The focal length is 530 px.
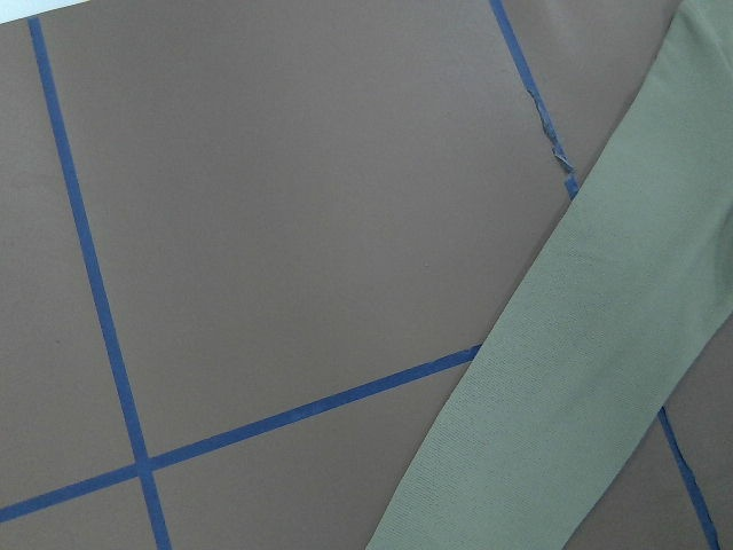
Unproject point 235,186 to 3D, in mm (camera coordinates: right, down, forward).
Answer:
(-111, -77, 447)

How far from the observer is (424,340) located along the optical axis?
43.2 cm

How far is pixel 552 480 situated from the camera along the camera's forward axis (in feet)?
1.368

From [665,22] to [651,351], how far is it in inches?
12.10

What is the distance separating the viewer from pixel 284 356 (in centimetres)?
42.5

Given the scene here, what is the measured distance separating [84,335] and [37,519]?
0.458 feet

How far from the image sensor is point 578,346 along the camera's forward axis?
0.436 meters

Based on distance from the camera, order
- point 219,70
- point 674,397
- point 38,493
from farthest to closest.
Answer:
1. point 219,70
2. point 674,397
3. point 38,493

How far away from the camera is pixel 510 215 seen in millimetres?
455

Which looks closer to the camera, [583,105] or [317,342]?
[317,342]

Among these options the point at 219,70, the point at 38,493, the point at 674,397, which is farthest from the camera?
the point at 219,70

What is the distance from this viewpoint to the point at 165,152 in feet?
1.473

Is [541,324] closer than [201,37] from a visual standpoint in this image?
Yes

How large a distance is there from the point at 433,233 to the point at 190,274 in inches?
7.98

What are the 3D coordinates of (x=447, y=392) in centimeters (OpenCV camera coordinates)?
(6.4, 9.1, 42.7)

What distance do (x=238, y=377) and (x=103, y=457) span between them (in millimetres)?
116

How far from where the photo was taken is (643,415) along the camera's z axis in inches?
16.91

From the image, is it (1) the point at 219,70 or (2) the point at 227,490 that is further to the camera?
(1) the point at 219,70

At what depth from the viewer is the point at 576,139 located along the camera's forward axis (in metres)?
0.470

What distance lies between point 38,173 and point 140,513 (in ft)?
0.938

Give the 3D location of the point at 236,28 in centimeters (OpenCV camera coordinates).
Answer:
(-11.6, -22.2, 47.1)

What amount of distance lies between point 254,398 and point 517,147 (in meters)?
0.306

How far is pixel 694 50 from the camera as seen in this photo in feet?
1.609
